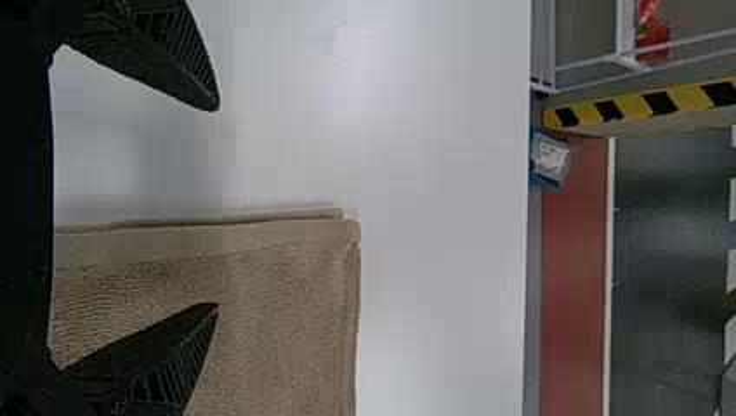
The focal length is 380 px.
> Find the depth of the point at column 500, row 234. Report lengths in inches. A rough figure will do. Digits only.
15
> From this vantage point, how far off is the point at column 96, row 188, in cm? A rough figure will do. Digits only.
18
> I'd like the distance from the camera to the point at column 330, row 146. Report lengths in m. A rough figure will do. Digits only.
0.25
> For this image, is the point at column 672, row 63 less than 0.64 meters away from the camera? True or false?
false
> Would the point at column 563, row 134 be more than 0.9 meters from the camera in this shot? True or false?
true
